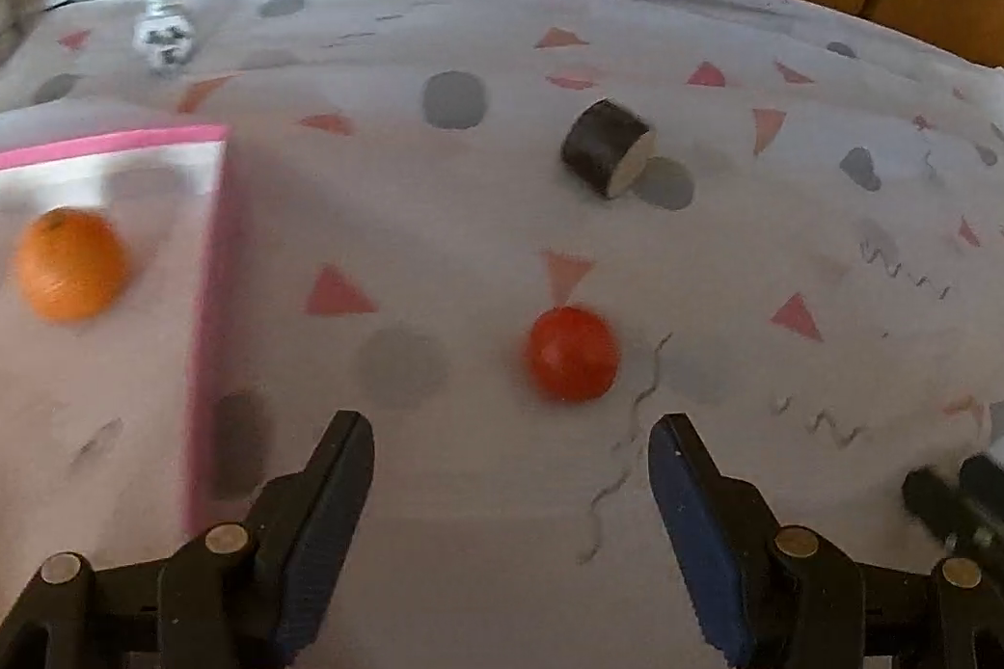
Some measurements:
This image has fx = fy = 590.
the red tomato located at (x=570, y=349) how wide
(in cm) Close to 2.8 cm.
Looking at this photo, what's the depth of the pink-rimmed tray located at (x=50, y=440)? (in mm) Roughly 137 mm.
